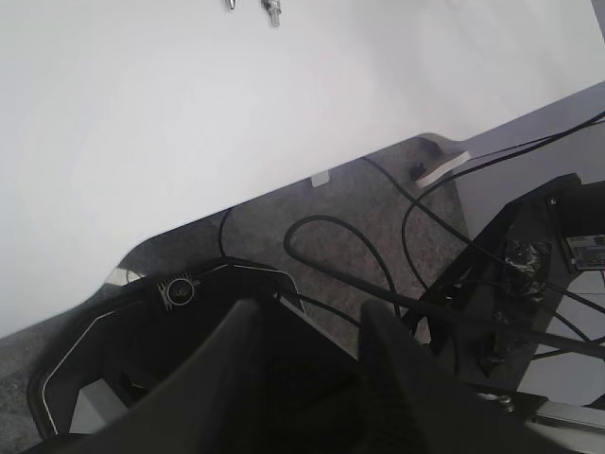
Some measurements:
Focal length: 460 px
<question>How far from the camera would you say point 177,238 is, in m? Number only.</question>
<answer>1.027</answer>
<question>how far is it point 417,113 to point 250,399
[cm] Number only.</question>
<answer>43.2</answer>
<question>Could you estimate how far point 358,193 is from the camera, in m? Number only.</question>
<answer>1.320</answer>
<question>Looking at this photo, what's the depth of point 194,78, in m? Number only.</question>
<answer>0.363</answer>
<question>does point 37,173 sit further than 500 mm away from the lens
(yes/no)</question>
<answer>No.</answer>
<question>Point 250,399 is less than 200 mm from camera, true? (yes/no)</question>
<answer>Yes.</answer>
